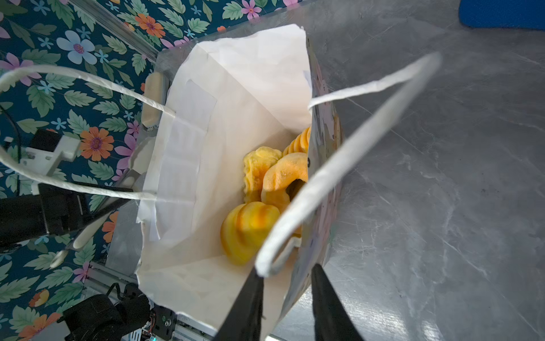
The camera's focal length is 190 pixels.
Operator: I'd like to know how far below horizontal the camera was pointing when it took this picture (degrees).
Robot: about 61°
